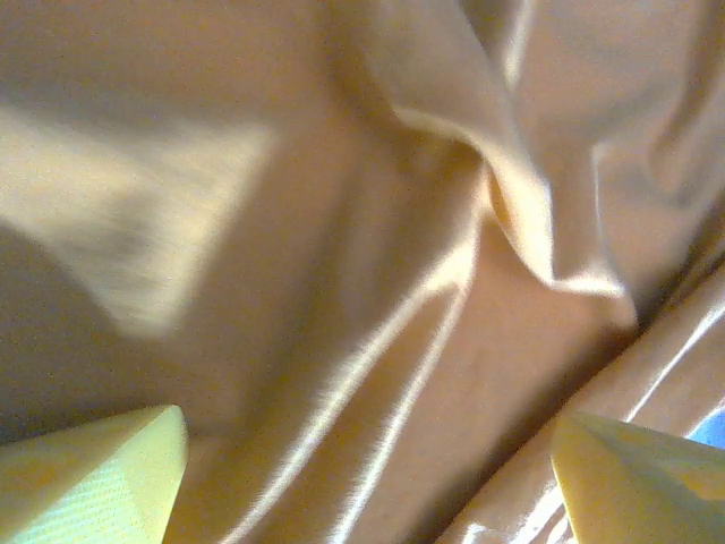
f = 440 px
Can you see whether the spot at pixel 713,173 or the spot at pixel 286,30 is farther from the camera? The spot at pixel 713,173.
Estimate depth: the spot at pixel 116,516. 7.0 cm.
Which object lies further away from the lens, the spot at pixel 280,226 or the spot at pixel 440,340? The spot at pixel 440,340.
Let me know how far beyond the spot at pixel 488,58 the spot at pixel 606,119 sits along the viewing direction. 3.3 cm.
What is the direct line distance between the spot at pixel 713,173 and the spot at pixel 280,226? 20.4 cm.
